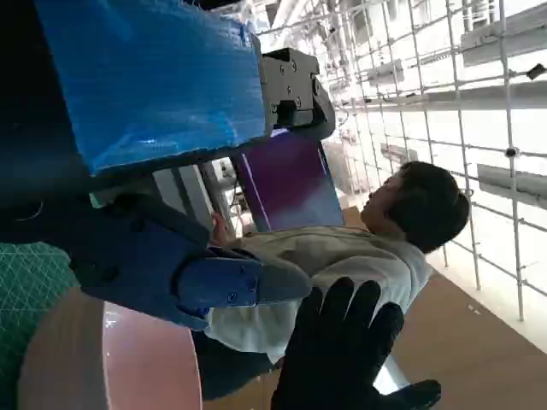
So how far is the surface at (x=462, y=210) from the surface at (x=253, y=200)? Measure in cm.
Approximately 72.2 cm

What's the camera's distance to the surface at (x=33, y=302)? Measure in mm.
Approximately 283 mm

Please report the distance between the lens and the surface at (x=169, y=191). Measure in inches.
Approximately 42.7 in

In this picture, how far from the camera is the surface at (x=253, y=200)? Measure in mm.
Approximately 1295 mm

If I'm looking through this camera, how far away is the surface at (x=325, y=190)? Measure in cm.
Approximately 131.1 cm

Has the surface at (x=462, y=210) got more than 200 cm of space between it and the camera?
No

